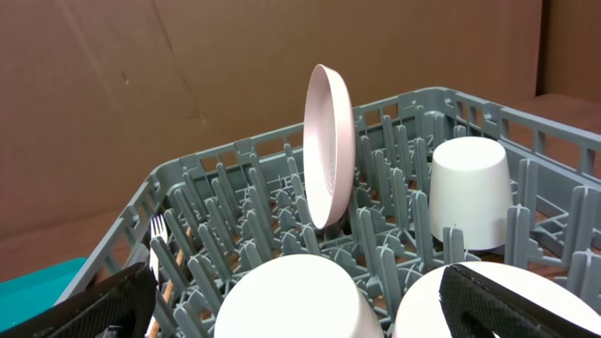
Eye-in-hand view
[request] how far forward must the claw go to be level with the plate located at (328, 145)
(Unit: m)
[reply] 0.293 meters
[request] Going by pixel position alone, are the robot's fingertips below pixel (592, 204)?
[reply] yes
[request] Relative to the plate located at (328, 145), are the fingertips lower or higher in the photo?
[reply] lower
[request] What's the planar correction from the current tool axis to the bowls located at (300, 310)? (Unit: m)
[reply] right 0.002 meters / down 0.081 meters
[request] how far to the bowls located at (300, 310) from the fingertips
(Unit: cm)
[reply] 10.0 centimeters
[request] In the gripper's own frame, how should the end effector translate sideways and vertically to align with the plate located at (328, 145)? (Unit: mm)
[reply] right 36 millimeters / down 65 millimeters
